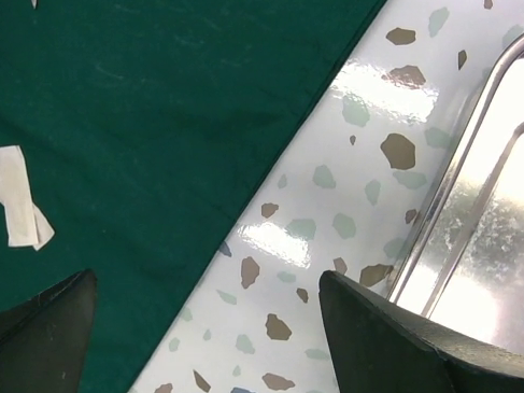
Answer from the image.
Increasing the gripper's distance from the green drape at <153, 88> requires a lateral move to the right.
Taking the green drape at <153, 88> as reference, the tray at <471, 271> appears on the right side in the photo.
The vertical direction in the picture that takes the tray at <471, 271> to the green drape at <153, 88> is up.
